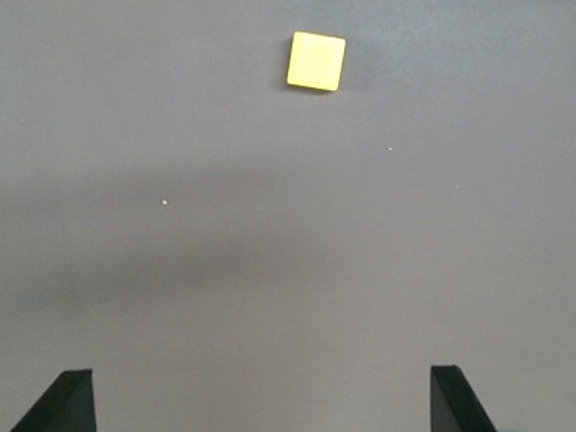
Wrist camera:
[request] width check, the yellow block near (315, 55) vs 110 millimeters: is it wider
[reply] no
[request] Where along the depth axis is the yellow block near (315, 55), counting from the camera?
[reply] about 21.5 inches
